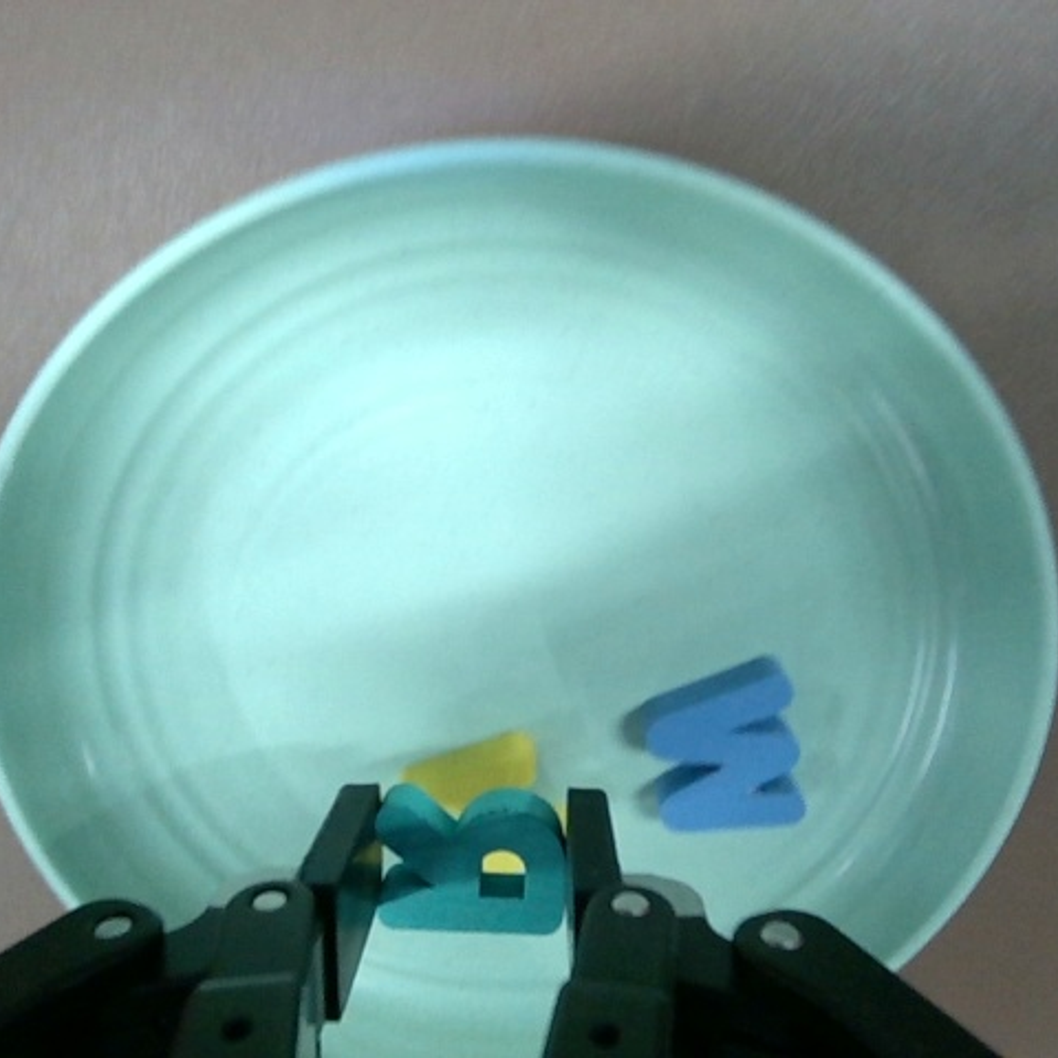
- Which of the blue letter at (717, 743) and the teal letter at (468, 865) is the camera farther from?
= blue letter
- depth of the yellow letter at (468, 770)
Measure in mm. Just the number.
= 183
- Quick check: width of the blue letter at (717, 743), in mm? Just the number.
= 28
